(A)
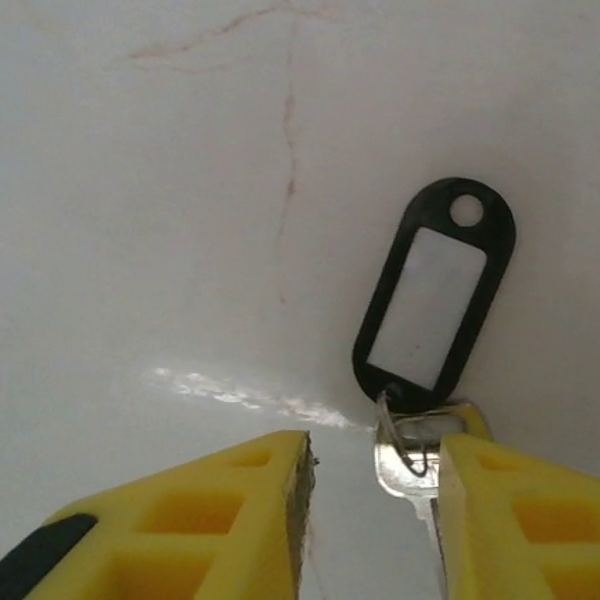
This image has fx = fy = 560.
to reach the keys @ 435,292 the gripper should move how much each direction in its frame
Right 12 mm, up 17 mm, forward 27 mm
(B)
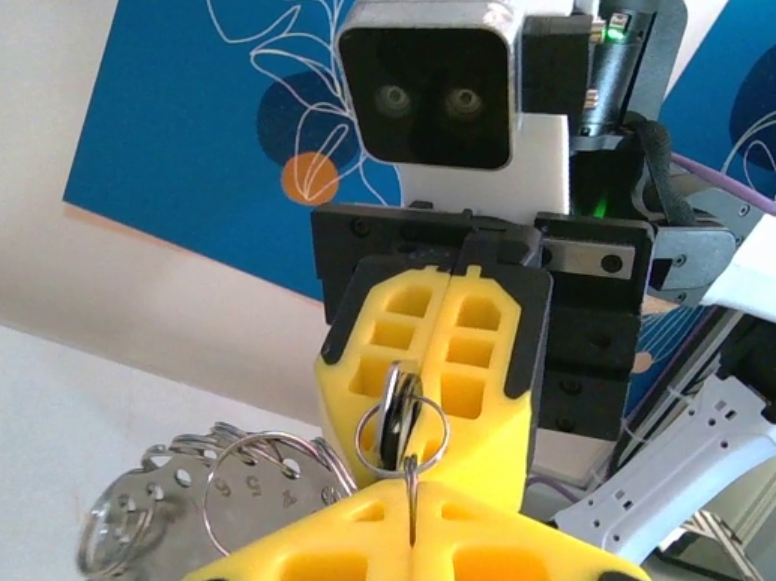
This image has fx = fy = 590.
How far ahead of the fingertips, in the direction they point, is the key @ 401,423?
28 mm
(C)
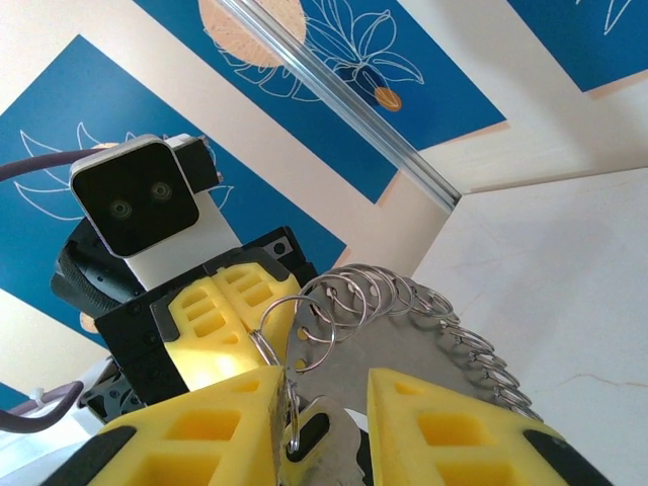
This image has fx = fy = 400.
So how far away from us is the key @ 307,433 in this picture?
105 mm
